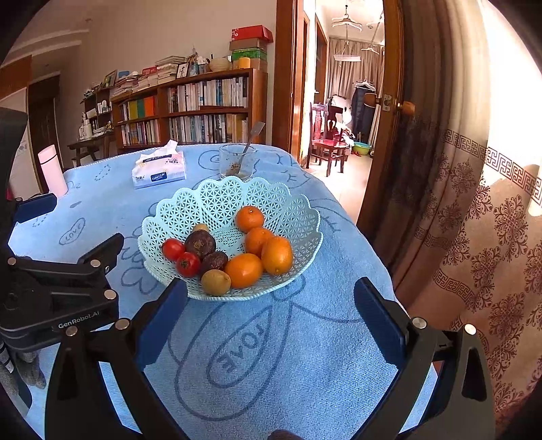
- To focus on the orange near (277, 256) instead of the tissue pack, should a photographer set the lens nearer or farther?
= nearer
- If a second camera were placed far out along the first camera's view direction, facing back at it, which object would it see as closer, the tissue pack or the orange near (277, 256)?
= the tissue pack
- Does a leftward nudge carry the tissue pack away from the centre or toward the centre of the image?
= away from the centre
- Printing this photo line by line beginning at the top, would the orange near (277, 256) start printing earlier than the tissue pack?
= no
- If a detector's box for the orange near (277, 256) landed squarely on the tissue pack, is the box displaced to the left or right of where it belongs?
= left
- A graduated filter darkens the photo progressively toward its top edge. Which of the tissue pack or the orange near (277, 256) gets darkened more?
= the tissue pack
